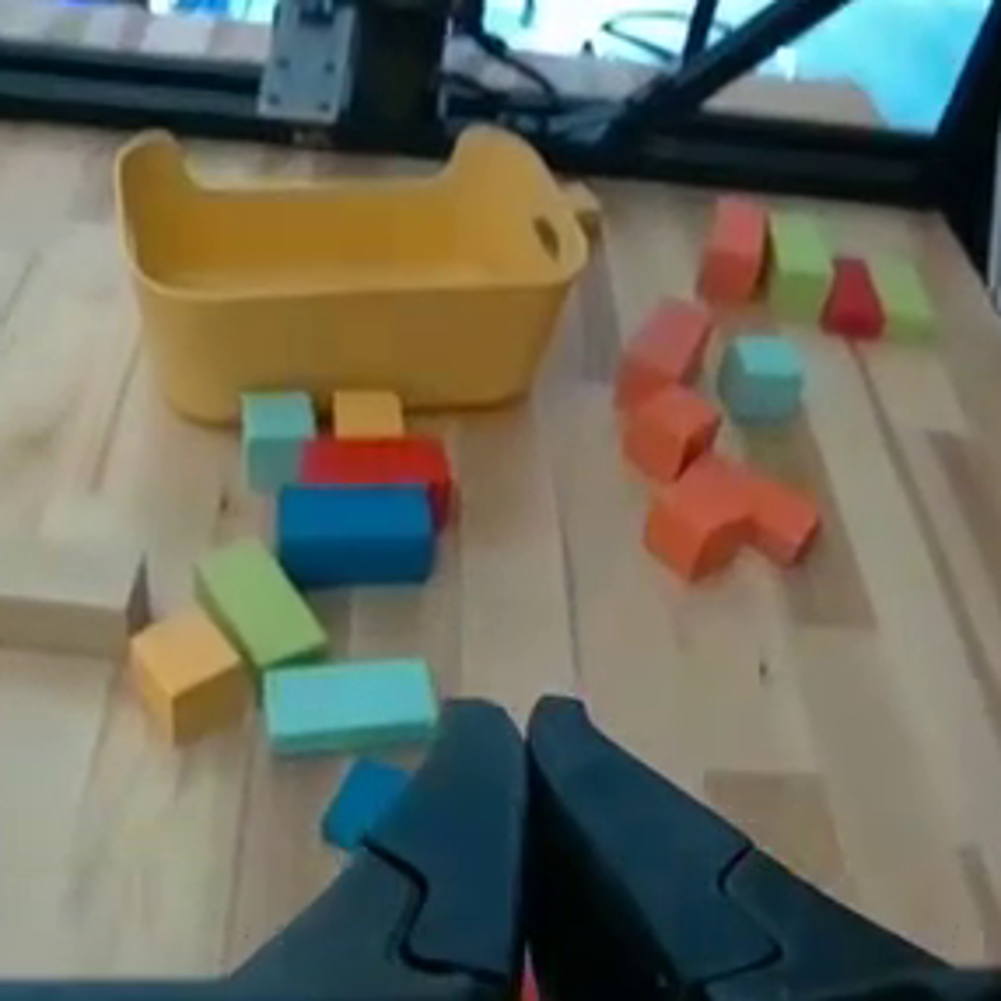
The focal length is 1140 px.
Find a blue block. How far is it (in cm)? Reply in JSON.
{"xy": [351, 537], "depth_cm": 44.2}
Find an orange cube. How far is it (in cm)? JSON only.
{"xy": [670, 425], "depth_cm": 50.6}
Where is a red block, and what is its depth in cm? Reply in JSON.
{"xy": [407, 460], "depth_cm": 47.3}
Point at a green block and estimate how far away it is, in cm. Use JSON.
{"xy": [243, 589], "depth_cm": 43.3}
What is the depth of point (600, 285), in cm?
62.5
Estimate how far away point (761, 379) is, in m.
0.539
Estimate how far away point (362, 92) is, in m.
0.684
